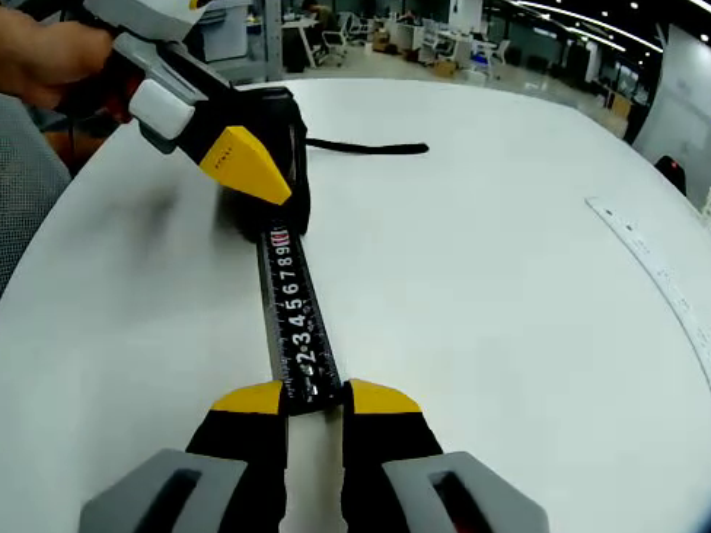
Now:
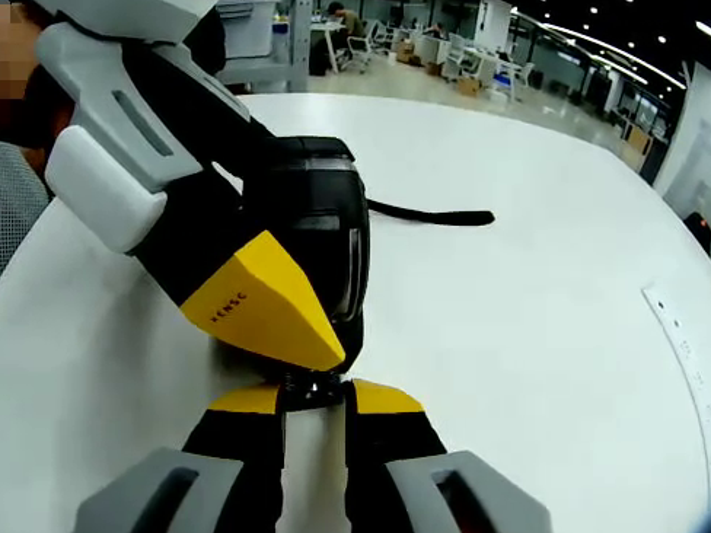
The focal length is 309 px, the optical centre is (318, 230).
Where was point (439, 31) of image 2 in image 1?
[412, 17]
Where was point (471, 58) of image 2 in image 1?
[446, 42]
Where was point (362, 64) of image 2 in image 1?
[338, 57]
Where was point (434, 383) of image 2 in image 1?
[375, 246]
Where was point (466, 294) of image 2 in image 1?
[403, 195]
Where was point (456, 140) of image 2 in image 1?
[408, 102]
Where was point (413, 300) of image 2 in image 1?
[358, 199]
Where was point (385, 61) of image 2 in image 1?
[361, 52]
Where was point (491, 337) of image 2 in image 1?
[424, 220]
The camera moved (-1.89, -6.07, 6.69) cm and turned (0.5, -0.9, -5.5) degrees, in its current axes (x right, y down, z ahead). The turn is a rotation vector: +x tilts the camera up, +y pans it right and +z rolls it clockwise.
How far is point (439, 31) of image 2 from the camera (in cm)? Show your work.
In image 1: (412, 17)
Lens distortion: too large to triangulate
Depth ≈ 439.6 cm
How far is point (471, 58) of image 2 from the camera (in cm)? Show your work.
In image 1: (446, 42)
Lens distortion: too large to triangulate
Depth ≈ 362.1 cm
